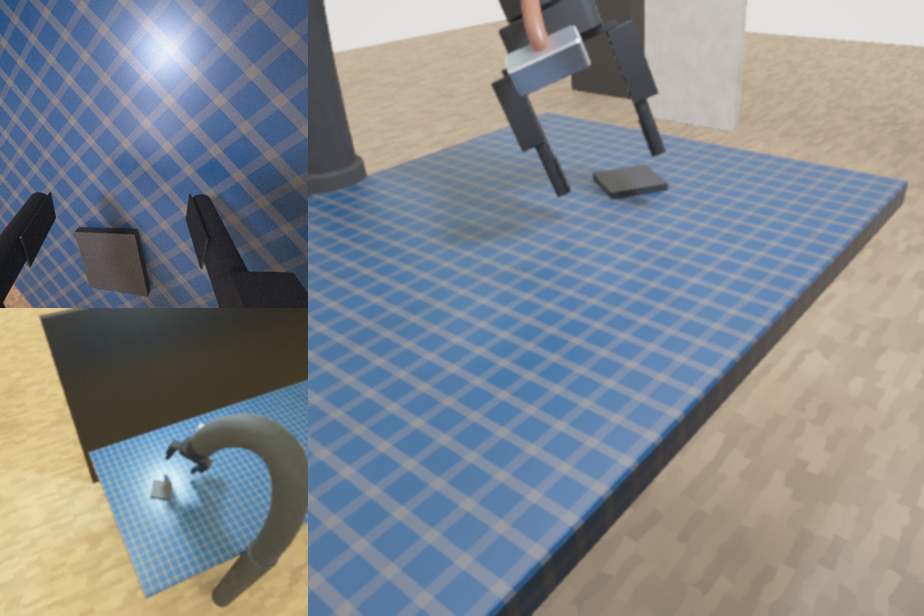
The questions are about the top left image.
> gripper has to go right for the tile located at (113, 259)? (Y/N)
N
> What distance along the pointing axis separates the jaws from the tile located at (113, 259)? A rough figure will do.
About 3 centimetres
